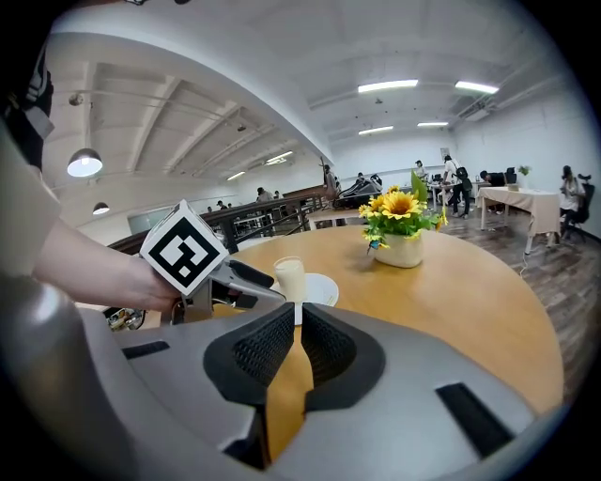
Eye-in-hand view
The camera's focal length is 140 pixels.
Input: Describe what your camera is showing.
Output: A gripper is held over a round wooden table with a potted yellow flower arrangement and a white plate, in a large, bright room with people in the background.
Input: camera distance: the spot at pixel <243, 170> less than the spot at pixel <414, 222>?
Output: Nope
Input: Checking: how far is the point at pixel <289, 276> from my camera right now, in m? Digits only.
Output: 0.238
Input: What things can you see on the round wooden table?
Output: A pot of yellow flowers, a white plate and a cream-coloured, cup-like object
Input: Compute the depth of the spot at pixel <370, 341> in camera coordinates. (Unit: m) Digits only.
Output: 0.051
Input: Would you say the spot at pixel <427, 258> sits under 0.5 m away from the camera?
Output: Yep
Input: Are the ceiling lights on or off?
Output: On
